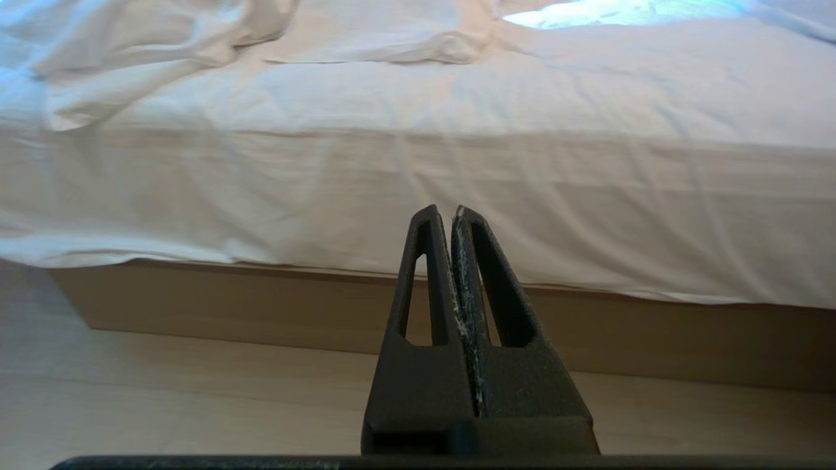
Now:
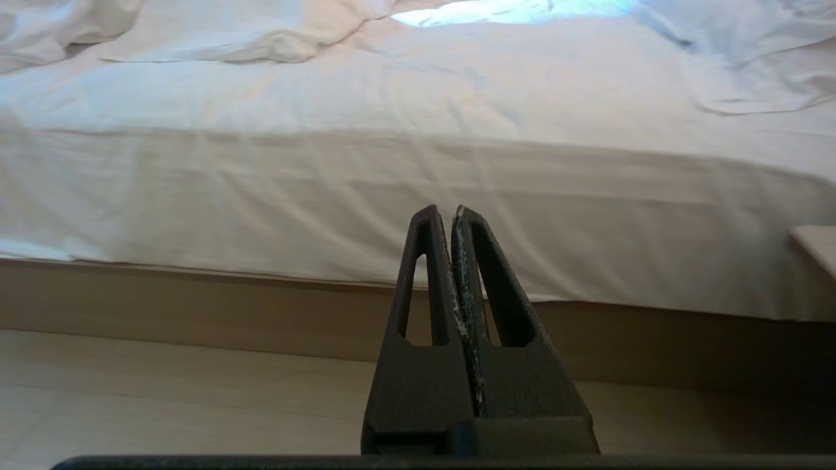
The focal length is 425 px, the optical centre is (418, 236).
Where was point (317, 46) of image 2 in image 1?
[479, 47]
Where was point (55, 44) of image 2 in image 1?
[226, 46]
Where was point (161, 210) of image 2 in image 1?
[343, 212]
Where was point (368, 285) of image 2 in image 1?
[544, 288]
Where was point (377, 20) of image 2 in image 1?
[494, 22]
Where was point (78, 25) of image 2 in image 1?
[243, 26]
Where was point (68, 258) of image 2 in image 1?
[229, 261]
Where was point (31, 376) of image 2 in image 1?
[155, 379]
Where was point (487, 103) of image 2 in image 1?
[691, 105]
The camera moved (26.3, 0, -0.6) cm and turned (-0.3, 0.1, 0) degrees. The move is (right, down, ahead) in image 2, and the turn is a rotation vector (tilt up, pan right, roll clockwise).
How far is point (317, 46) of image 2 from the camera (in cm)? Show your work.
Same point in image 1: (479, 47)
Lens distortion: small
Corrected for the turn = (479, 47) rotated by (0.3, -0.1, 0) degrees = (478, 44)
Parallax in x = 478 − 317 = 161 px
Pixels from centre = 478 − 418 = 60 px
Depth = (focal length × move right − pixels from centre × move ahead) ÷ parallax = (425 × 26.3 − 60 × (-0.6)) ÷ 161 = (11177.5 − (-36)) ÷ 161 = 11213.5 ÷ 161 = 69.6 cm
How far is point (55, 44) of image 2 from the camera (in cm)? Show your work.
Same point in image 1: (226, 46)
Lens distortion: small
Corrected for the turn = (226, 46) rotated by (0.3, -0.1, 0) degrees = (225, 43)
Parallax in x = 225 − 55 = 170 px
Pixels from centre = 225 − 418 = -193 px
Depth = (focal length × move right − pixels from centre × move ahead) ÷ parallax = (425 × 26.3 − (-193) × (-0.6)) ÷ 170 = (11177.5 − 115.8) ÷ 170 = 11061.7 ÷ 170 = 65.1 cm
